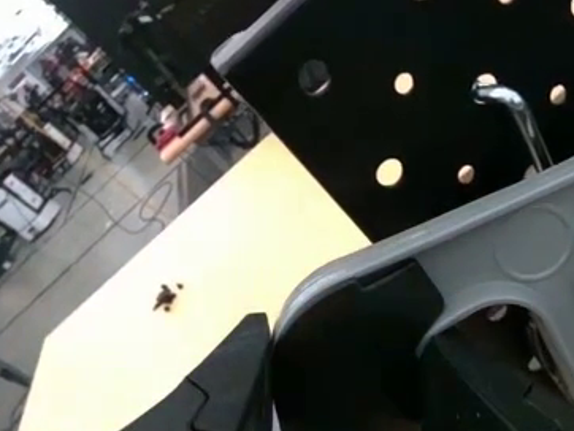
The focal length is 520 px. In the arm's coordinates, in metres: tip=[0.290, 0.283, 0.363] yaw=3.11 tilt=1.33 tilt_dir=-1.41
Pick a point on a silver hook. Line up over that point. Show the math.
Silver hook: at (506, 97)
Spot straight below the gripper: below the image
Gap right in the image ~ 0.049 m
Gap up in the image ~ 0.023 m
Image right, in the arm's axes = (cos(yaw), sin(yaw)) = (cos(3.11), sin(3.11)) = (-1.000, 0.032)
Image up, in the arm's axes = (-sin(yaw), cos(yaw)) = (-0.032, -1.000)
Move = gap right * image right + gap up * image up = 0.049 * (-1.000, 0.032) + 0.023 * (-0.032, -1.000) = (-0.050, -0.021) m
Goal = tip + move = (0.290, 0.283) + (-0.050, -0.021) = (0.240, 0.262) m
Length of the move = sqrt((-0.050)**2 + (-0.021)**2) = 0.054 m
Already lined up (within 0.02 m)? 0.054 >= 0.02, so no
